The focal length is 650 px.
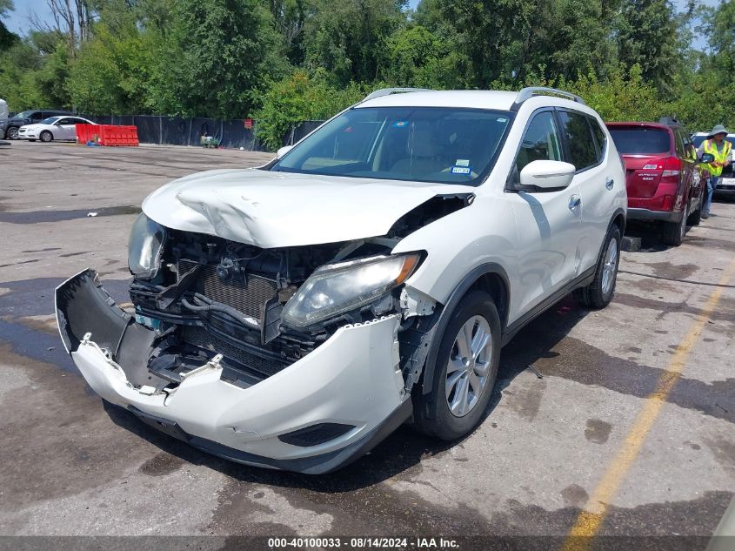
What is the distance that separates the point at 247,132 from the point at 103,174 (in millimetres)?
22132

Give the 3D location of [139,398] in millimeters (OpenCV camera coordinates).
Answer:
(-1084, 584, 3107)

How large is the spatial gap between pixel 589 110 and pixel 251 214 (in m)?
4.11

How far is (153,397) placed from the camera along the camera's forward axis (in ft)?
10.1

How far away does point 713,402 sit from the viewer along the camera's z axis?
14.4ft

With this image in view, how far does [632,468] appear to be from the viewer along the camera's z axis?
349cm

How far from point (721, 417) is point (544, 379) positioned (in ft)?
3.66

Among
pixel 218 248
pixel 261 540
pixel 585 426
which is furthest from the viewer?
pixel 585 426

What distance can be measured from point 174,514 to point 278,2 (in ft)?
202

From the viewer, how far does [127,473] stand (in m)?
3.27

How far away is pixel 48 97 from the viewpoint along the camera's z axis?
57.7 meters

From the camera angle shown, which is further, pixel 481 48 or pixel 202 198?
pixel 481 48

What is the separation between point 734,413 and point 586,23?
36.2 m

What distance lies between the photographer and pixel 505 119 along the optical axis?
436 centimetres

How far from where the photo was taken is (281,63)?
43.3 meters

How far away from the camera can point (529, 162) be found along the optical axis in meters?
4.33

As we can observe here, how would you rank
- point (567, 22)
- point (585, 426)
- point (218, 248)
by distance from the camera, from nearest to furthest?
point (218, 248) → point (585, 426) → point (567, 22)

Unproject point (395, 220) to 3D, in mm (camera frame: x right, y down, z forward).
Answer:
(129, -254, 3029)

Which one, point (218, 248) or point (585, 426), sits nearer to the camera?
point (218, 248)

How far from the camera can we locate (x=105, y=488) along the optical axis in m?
3.14

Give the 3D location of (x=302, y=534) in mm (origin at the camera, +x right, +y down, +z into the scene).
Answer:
(-283, 1120, 2832)

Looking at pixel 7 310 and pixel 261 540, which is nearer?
pixel 261 540

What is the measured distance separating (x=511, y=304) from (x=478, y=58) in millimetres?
37564
